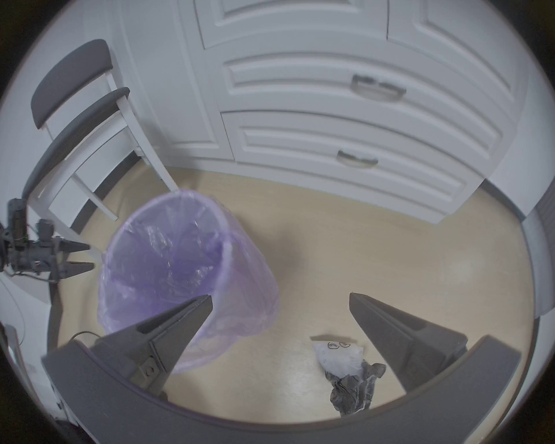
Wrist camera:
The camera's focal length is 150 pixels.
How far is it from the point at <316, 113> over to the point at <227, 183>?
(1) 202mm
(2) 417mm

(2)

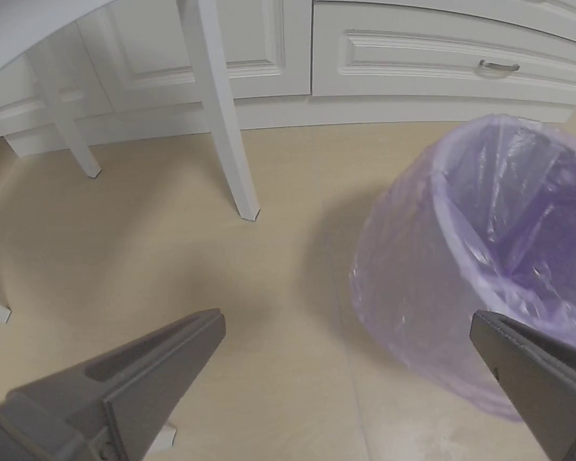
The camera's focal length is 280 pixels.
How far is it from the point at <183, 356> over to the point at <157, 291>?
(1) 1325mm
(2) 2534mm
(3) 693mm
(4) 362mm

(4)

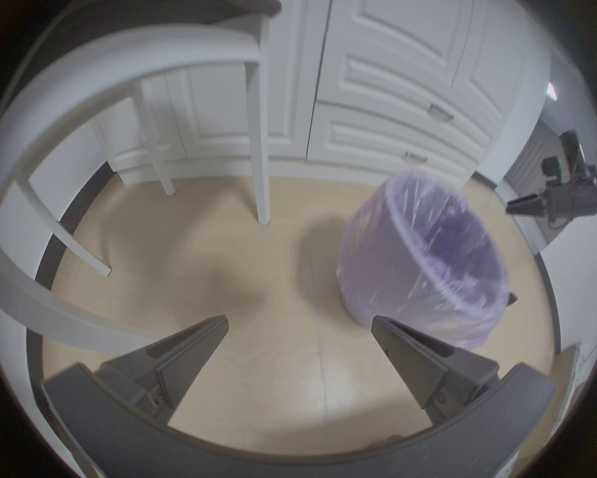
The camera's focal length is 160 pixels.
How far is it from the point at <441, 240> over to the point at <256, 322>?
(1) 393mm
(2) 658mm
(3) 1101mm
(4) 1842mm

(1)

